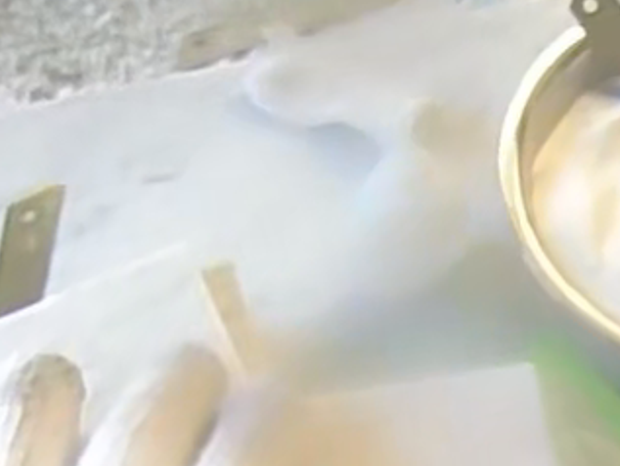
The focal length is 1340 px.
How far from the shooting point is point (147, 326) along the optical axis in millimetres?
386

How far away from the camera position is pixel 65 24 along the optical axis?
564 millimetres

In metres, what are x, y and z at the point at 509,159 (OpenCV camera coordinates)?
(0.067, -0.025, 0.449)

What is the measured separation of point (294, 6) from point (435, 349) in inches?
7.29

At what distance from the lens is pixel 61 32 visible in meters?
0.562

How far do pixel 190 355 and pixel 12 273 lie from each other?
0.157 m

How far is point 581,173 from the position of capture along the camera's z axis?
46.0 centimetres

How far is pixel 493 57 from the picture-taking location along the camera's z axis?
517mm

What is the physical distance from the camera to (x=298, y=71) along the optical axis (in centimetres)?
53.0

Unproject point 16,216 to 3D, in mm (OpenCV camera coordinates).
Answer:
(-104, -6, 509)

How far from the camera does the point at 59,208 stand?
1.669 ft

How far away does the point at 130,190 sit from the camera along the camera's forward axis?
511 mm

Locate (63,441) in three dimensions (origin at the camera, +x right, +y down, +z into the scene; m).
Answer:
(-0.059, 0.051, 0.345)

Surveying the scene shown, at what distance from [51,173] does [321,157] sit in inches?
3.95

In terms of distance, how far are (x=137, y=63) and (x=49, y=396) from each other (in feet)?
0.742

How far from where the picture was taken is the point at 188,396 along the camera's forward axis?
1.149 ft
